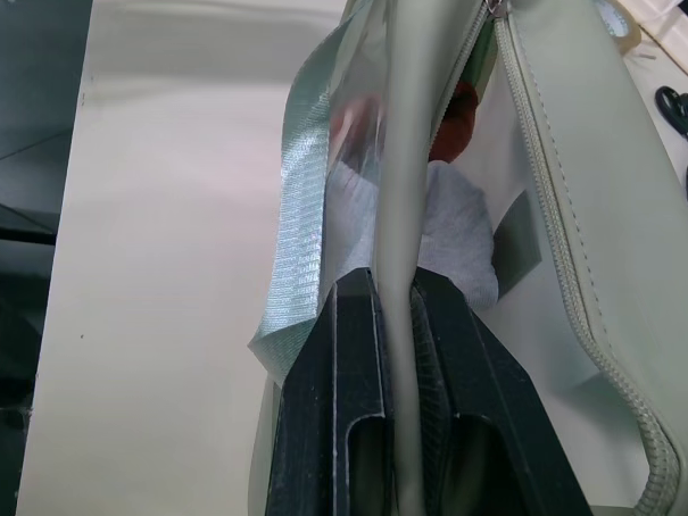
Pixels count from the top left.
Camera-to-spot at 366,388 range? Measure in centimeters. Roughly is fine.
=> 6 centimetres.
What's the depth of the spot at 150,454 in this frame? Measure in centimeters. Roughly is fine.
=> 19 centimetres.
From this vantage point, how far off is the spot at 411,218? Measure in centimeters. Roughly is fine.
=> 8 centimetres.
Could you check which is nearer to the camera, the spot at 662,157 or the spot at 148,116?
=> The spot at 662,157.
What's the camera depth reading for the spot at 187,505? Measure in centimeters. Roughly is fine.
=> 18 centimetres.
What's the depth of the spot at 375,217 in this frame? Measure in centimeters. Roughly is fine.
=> 8 centimetres.
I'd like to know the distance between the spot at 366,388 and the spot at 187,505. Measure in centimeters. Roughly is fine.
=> 16 centimetres.
